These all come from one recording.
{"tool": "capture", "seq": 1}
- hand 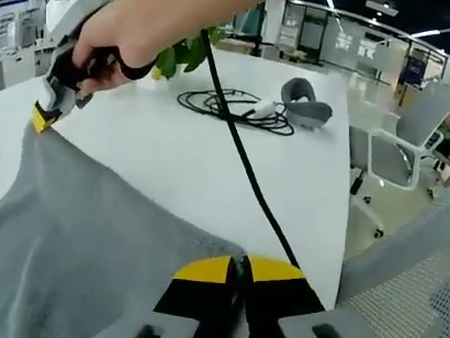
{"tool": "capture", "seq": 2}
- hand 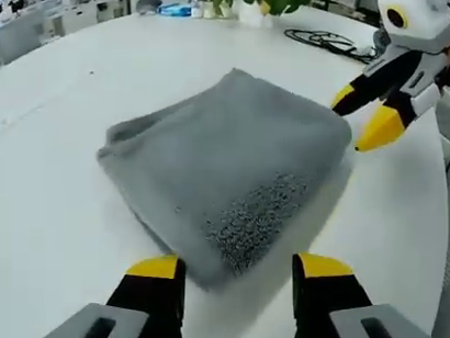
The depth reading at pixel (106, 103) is 0.291 m.
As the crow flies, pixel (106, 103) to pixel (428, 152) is 0.477 m.
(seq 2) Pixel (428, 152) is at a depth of 0.247 m.
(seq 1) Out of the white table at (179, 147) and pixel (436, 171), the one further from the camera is pixel (436, 171).
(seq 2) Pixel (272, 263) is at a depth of 0.154 m.
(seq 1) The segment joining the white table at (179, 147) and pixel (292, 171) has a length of 0.202 m.
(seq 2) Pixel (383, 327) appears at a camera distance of 0.047 m.
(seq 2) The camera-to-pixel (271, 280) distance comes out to 0.145 m.
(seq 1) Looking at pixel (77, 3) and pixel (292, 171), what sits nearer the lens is pixel (77, 3).
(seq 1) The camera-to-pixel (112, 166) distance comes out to 0.338 m.
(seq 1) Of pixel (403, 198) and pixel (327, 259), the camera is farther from pixel (403, 198).
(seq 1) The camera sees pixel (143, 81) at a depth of 0.650 m.
